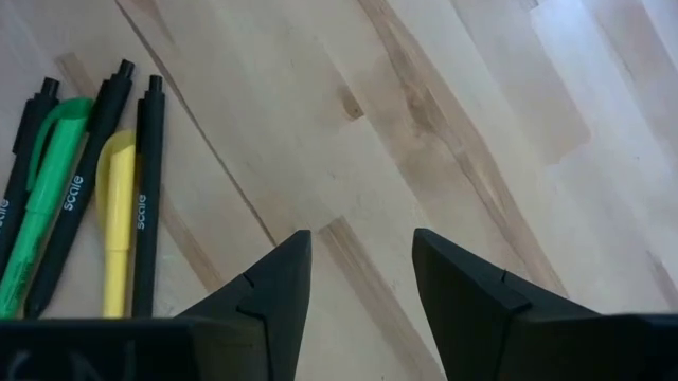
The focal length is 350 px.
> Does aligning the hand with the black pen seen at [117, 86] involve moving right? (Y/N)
N
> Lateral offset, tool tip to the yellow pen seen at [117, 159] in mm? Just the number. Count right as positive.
-124
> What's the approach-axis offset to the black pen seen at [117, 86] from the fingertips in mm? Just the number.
92
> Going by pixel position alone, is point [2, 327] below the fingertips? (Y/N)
Y
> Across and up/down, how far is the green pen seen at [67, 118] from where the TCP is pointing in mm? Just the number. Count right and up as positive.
-149, +29
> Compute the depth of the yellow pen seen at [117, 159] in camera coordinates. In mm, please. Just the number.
177
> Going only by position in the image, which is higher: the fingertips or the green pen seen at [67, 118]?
the green pen seen at [67, 118]
